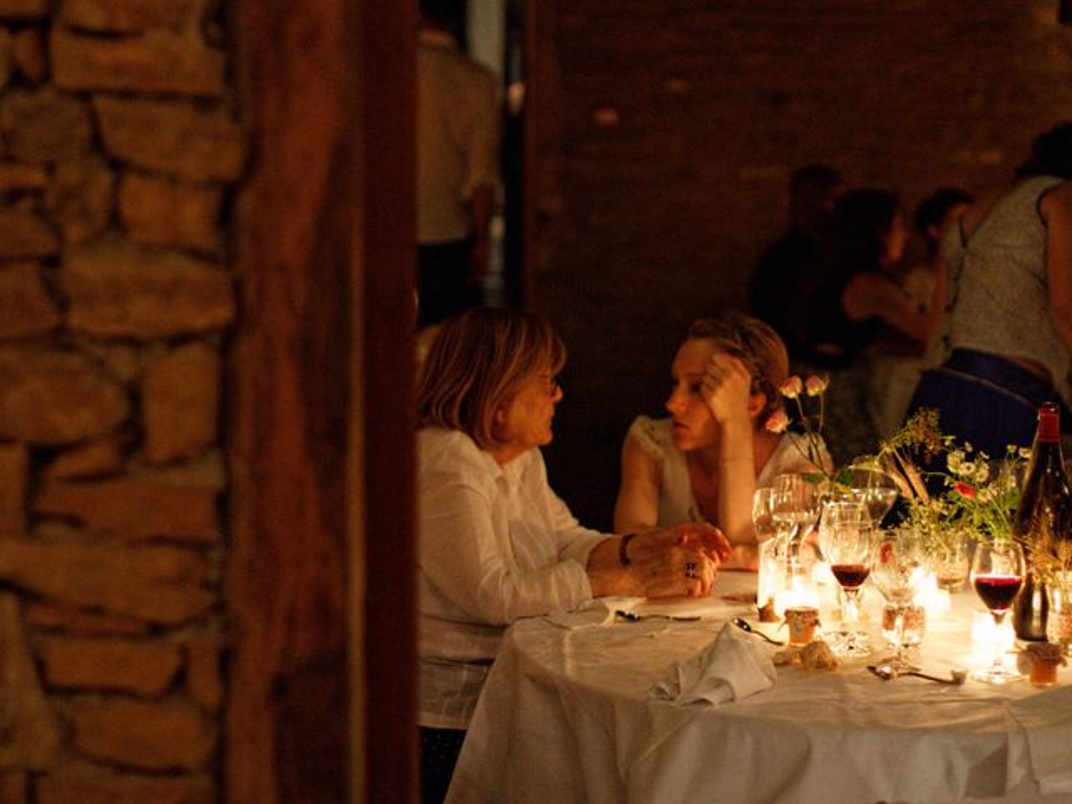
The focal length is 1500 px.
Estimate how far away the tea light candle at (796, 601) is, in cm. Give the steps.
Edge pixels: (774, 605), (818, 596)
Physical size ≈ 7.8 cm
Apparent size = √((818 − 774)² + (605 − 596)²) = 45 px
Depth = focal length × physical size ÷ apparent size = 1500 × 7.8 ÷ 45 = 260.0 cm
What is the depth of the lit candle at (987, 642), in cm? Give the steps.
Edge pixels: (989, 612), (989, 666)
Physical size ≈ 8.5 cm
Apparent size = 666 − 612 = 54 px
Depth = focal length × physical size ÷ apparent size = 1500 × 8.5 ÷ 54 = 236.1 cm
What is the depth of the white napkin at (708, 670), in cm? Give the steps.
Edge pixels: (675, 704), (761, 636)
Physical size ≈ 15.8 cm
Apparent size = √((761 − 675)² + (704 − 636)²) = 110 px
Depth = focal length × physical size ÷ apparent size = 1500 × 15.8 ÷ 110 = 215.5 cm
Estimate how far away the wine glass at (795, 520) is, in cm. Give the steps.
Edge pixels: (797, 472), (797, 557)
Physical size ≈ 15.7 cm
Apparent size = 557 − 472 = 85 px
Depth = focal length × physical size ÷ apparent size = 1500 × 15.7 ÷ 85 = 277.1 cm
